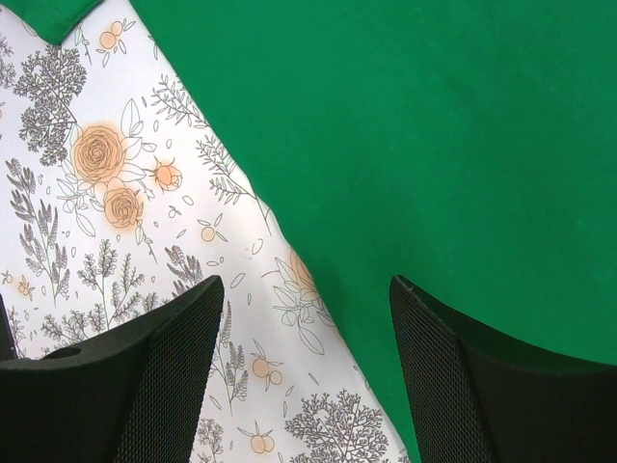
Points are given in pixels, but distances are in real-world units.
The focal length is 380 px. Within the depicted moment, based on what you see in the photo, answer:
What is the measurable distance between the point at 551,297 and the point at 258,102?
0.650 feet

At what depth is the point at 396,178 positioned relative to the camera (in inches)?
8.43

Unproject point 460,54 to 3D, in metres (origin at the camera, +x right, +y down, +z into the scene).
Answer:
(0.083, -0.100, 0.207)

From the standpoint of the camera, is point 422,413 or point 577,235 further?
point 577,235

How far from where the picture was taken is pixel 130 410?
0.241 feet

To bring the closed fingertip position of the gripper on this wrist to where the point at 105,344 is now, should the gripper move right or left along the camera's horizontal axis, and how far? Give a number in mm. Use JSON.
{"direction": "left", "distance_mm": 42}

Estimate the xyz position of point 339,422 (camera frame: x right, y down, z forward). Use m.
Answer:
(0.018, 0.109, 0.222)

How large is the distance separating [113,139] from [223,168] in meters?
0.083

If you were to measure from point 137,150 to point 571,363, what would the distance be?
10.00 inches

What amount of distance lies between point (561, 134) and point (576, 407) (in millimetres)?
193

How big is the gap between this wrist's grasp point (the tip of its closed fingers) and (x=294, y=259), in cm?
7.8

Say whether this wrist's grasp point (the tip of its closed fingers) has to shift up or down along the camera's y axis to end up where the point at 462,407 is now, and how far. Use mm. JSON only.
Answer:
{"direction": "down", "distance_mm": 17}

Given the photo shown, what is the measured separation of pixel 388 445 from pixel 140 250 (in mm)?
194

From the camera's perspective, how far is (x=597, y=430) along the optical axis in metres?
0.047

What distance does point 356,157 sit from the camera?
219 mm

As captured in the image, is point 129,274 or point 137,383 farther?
point 129,274

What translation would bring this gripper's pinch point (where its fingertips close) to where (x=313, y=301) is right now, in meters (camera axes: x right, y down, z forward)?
(0.004, 0.020, 0.075)

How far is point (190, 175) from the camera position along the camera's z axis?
0.240m

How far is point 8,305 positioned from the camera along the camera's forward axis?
0.269 metres

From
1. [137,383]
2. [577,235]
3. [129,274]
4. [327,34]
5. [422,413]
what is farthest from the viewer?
[129,274]

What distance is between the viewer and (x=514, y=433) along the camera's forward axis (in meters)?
0.061

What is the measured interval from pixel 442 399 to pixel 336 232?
0.137m

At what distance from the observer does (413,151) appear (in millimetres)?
212

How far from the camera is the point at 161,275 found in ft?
0.800

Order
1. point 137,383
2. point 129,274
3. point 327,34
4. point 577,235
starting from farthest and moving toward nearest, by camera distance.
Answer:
point 129,274
point 327,34
point 577,235
point 137,383

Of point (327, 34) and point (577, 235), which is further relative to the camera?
point (327, 34)

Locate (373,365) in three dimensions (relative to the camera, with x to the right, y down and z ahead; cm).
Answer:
(3.7, 7.4, 21.6)
